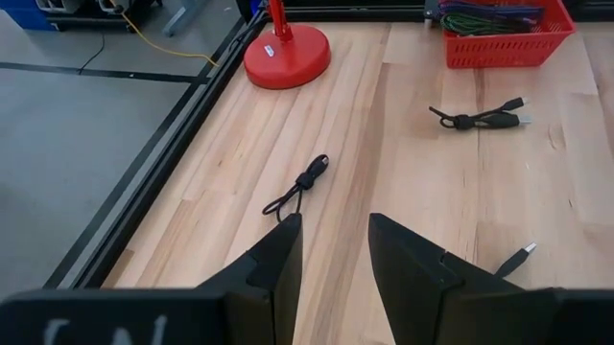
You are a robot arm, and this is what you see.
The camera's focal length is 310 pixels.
please estimate depth for pixel column 186, row 242
I need it in metres.
0.36
Work out how far pixel column 527, row 279 is from the camera's viewpoint. I need it in metres.
0.28
how far past pixel column 550, row 94 is pixel column 19, row 105, depth-wise
I need it in metres.
1.79
Which one is farther, camera-wise: pixel column 36, row 88 or pixel column 14, row 154?
pixel column 36, row 88
Guess how far pixel column 168, row 86 is from the lens. I need it in metres.
2.05
